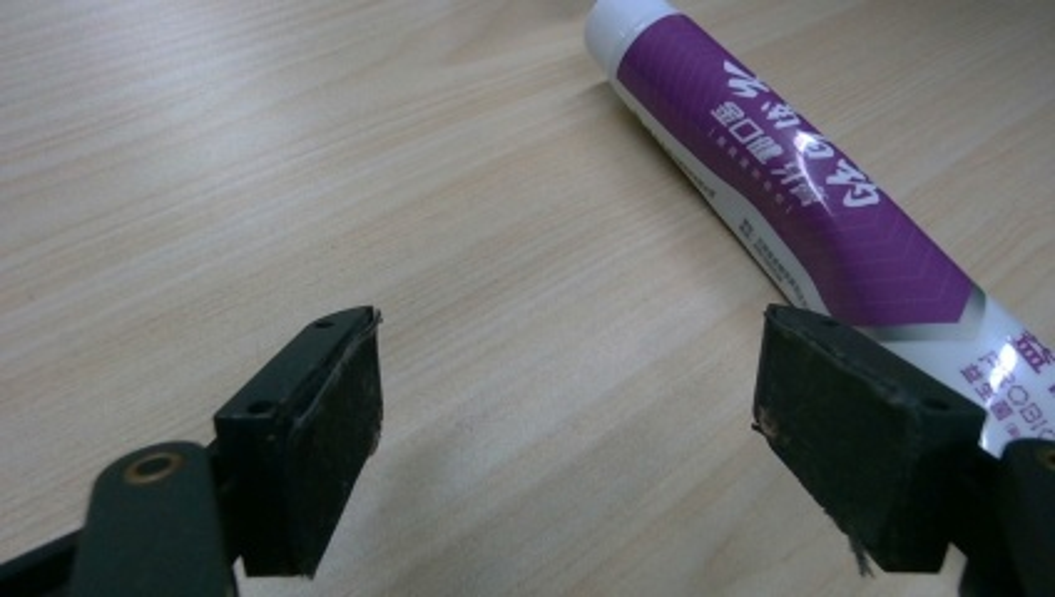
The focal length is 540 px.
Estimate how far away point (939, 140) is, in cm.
18.6
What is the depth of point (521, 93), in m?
0.19
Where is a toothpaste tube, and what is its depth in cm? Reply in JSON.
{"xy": [852, 259], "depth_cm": 12.1}
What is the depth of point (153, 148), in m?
0.16
